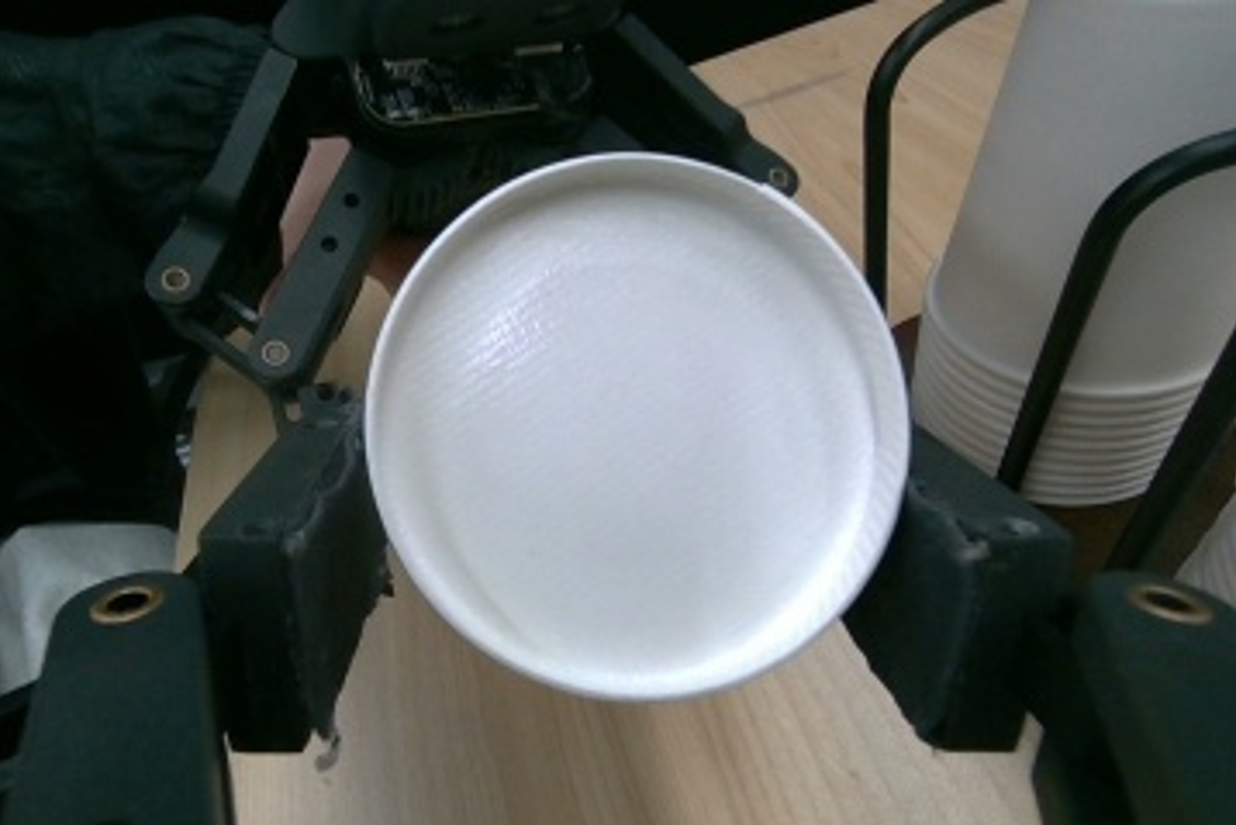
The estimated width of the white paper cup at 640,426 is 0.054 m.
